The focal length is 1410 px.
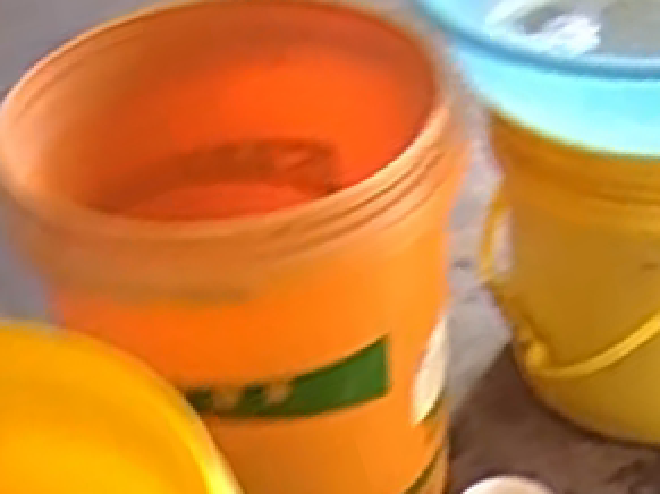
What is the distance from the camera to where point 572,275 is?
1003mm

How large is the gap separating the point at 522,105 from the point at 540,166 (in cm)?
14.1

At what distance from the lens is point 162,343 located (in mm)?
830

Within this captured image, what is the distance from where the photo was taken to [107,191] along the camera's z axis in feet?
3.352

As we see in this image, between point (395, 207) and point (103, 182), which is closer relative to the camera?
point (395, 207)

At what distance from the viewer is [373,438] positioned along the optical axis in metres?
0.955

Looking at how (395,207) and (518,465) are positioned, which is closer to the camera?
(395,207)

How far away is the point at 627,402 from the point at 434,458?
153 mm

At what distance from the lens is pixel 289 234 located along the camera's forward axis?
2.602ft

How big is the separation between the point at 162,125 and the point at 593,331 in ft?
1.117

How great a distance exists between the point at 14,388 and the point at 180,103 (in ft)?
1.225

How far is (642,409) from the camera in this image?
1.045 meters

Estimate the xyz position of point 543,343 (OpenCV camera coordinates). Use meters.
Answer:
(0.156, 0.070, 1.041)

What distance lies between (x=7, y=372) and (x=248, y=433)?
0.238 m

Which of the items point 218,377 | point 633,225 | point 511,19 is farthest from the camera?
point 511,19

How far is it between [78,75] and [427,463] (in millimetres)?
362

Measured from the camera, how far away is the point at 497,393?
3.748 ft

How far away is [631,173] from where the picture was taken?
0.970 meters

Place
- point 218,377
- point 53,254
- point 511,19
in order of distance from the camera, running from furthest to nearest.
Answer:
point 511,19 → point 218,377 → point 53,254

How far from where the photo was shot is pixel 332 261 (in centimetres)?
81.4

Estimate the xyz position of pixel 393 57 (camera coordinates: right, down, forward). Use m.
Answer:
(0.049, -0.145, 1.075)

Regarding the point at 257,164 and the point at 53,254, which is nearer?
the point at 53,254

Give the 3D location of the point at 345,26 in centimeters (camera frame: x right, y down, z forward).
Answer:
(1.2, -16.4, 104.1)
